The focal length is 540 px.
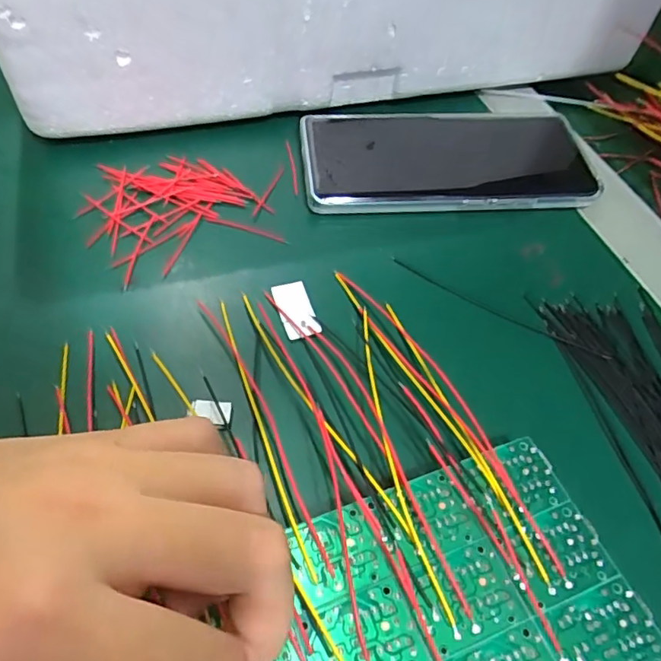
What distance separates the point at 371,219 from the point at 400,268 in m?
0.035

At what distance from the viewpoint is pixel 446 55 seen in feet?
1.072

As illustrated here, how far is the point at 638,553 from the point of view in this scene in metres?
0.209

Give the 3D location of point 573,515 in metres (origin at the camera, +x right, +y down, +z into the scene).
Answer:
(0.084, 0.064, 0.195)

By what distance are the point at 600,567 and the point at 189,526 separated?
0.455ft

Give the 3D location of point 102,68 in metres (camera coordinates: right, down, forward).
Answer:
(-0.116, -0.133, 0.264)

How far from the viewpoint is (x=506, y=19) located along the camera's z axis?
1.055 ft

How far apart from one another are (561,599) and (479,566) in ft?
0.086

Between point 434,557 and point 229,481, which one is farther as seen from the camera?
point 434,557

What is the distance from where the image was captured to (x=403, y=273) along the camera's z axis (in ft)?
0.886

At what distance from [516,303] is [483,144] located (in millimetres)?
151

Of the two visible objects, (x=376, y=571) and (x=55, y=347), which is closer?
(x=376, y=571)

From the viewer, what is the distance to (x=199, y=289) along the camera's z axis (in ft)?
0.825

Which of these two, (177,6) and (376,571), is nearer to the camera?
(376,571)

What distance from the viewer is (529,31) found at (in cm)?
33.2

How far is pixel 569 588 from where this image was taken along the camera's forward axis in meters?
0.182

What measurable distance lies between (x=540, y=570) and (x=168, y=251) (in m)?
0.207

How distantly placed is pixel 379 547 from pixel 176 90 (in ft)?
0.815

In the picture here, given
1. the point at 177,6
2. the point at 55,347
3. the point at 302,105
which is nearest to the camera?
the point at 55,347

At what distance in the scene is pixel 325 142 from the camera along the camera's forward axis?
1.185 ft

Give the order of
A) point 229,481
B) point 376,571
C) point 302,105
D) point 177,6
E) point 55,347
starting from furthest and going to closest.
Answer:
point 302,105
point 177,6
point 55,347
point 376,571
point 229,481

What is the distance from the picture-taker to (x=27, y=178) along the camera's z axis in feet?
0.932

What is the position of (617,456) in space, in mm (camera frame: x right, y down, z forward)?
(115, 50, 227)
